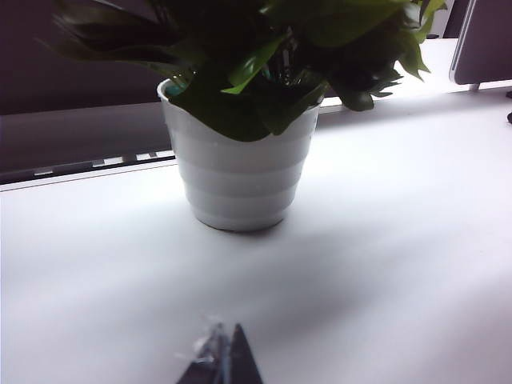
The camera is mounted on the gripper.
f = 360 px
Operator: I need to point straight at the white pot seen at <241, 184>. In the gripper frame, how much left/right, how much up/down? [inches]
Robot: 0.5 inches left, 3.1 inches down.
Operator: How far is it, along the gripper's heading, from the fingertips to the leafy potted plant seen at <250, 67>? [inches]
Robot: 5.7 inches.
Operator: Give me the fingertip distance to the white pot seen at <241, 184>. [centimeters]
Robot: 24.9 centimeters.
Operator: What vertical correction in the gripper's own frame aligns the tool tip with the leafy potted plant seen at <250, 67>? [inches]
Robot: 1.7 inches up.
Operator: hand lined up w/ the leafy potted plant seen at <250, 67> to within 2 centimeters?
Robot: No.
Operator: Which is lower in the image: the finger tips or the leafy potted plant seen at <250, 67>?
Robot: The finger tips.
